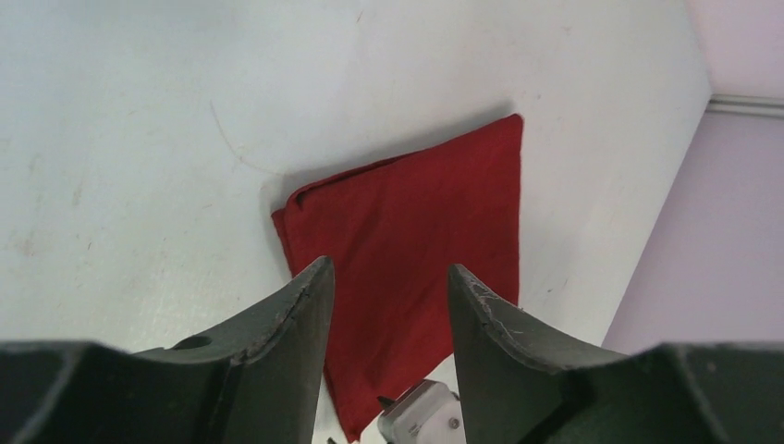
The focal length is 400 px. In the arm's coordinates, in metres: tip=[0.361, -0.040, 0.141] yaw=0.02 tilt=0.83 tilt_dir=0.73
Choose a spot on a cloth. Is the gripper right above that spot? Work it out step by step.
Cloth: at (415, 213)
Spot straight below the gripper: (254, 191)
Error right in the image ≈ 0.124 m
Error up in the image ≈ -0.040 m
Image right, in the arm's axes = (cos(yaw), sin(yaw)) = (cos(0.02), sin(0.02)) = (1.000, 0.020)
Image up, in the arm's axes = (-sin(yaw), cos(yaw)) = (-0.020, 1.000)
Move = error right × image right + error up × image up = 0.124 × (1.000, 0.020) + (-0.040) × (-0.020, 1.000) = (0.125, -0.038) m
New position = tip + move = (0.361, -0.040) + (0.125, -0.038) = (0.486, -0.078) m
Distance to move = √(0.125² + (-0.038)²) = 0.131 m
Lined up (within 0.02 m)? 0.131 ≥ 0.02, so no
